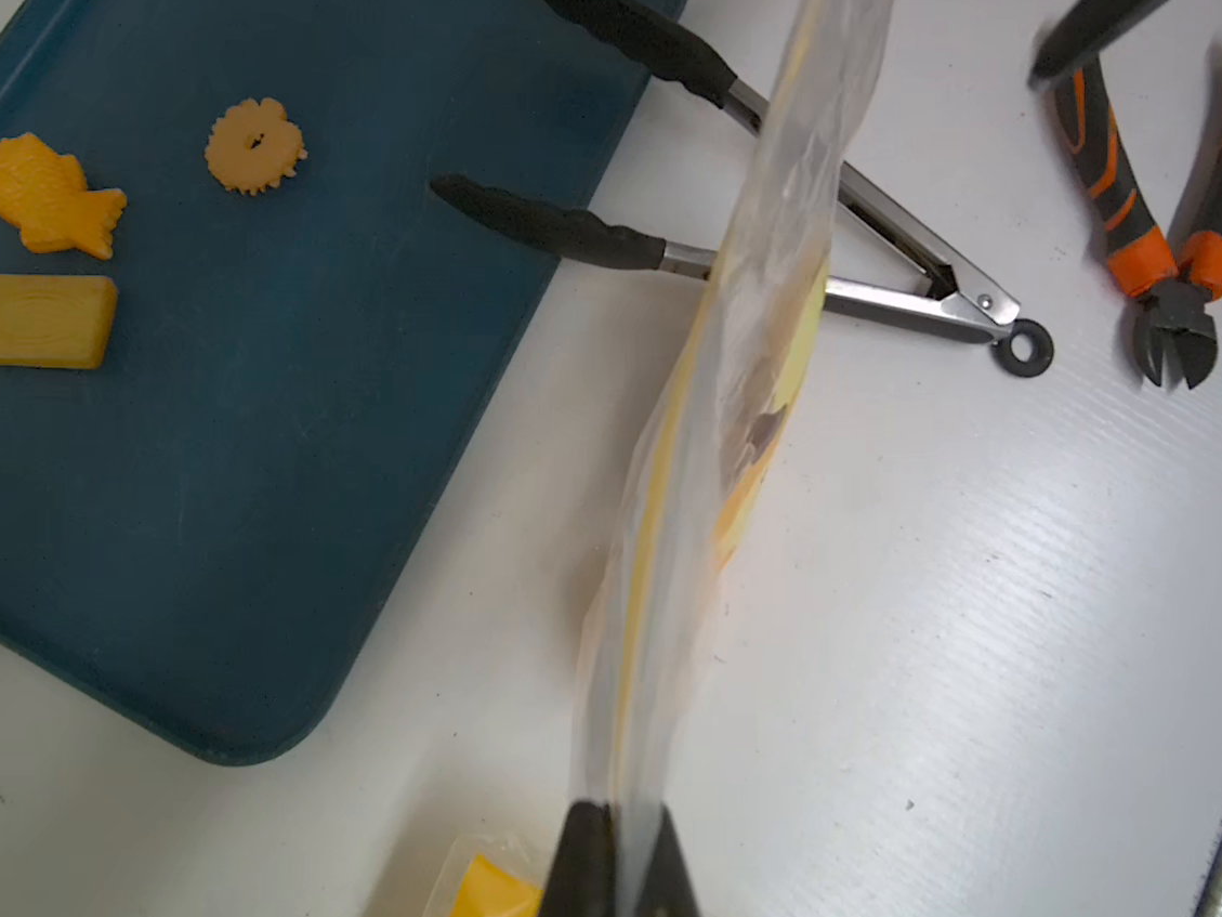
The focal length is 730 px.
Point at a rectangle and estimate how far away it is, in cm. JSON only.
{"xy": [40, 324], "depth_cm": 29.1}
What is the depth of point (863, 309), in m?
0.294
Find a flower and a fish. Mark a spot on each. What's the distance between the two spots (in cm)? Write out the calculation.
Flower: at (257, 145), depth ≈ 31.1 cm
Fish: at (48, 194), depth ≈ 29.9 cm
Gap in the image plane ≈ 8.4 cm
Depth gap = 31.1 − 29.9 = 1.2 cm
Distance = √(gap in the image plane² + depth gap²) = √(8.4² + 1.2²) = 8.5 cm
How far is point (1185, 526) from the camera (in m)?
0.284
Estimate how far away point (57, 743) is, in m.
0.269
